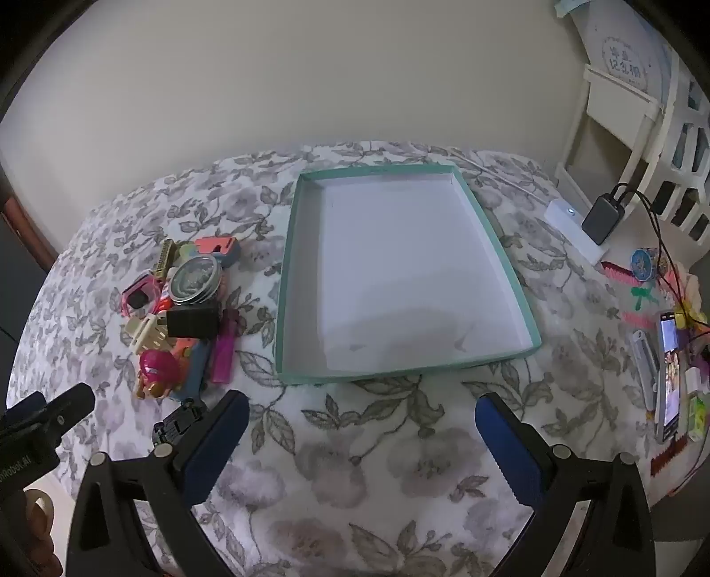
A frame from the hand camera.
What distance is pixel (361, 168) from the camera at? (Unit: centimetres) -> Somewhere near 35.5 centimetres.
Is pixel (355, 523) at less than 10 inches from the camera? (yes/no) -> Yes
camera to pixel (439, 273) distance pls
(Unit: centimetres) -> It's roughly 28.3 centimetres from the lens.
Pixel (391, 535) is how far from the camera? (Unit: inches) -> Close to 6.3 inches.
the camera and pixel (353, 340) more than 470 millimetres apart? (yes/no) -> No
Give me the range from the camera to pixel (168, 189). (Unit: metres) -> It's 0.450 metres away.
